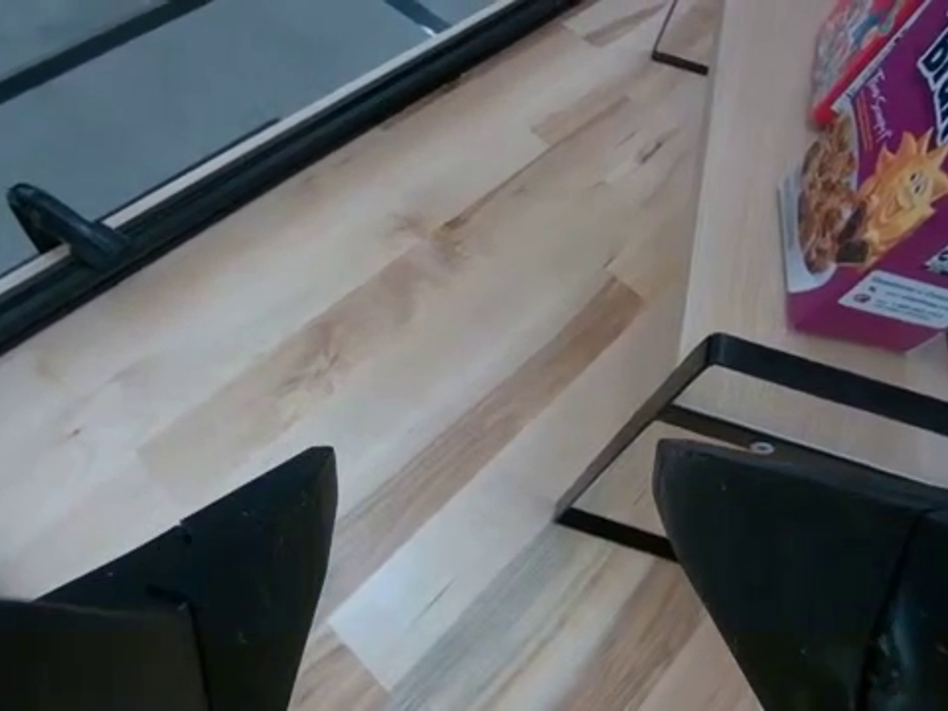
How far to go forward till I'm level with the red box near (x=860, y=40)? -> 19.5 cm
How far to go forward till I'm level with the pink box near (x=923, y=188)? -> 8.4 cm
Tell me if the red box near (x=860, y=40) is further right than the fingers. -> Yes
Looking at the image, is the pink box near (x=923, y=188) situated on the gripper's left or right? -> Right
